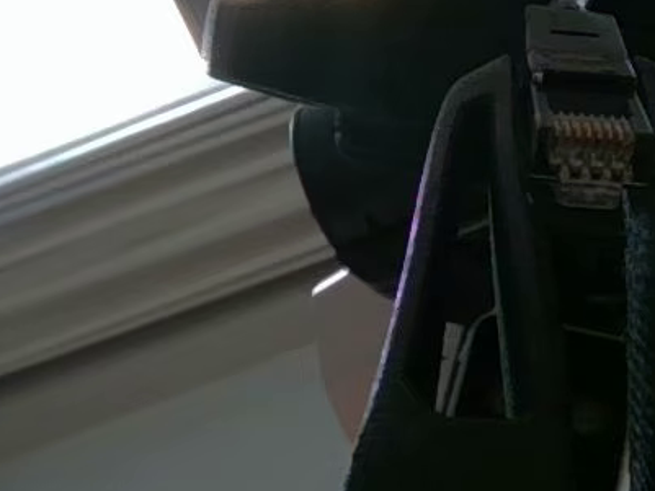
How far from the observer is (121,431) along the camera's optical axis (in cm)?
297.9

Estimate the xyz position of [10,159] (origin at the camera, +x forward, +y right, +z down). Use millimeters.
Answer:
(2729, -765, -221)

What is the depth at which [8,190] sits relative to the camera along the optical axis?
8.878ft

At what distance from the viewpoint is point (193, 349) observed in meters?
2.995

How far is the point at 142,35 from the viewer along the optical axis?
268.1 centimetres

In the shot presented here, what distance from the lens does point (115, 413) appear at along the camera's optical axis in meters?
3.084

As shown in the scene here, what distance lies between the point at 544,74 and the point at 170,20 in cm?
262.5

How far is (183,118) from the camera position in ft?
8.645

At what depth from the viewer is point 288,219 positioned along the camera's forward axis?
2.831 metres

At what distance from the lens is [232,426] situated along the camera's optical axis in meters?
2.826

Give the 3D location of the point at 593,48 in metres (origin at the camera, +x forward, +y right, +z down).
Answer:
(0.131, 0.034, -0.025)

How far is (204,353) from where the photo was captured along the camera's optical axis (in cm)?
300.0

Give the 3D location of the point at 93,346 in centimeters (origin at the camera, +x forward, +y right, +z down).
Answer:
(299.2, -60.8, 26.2)
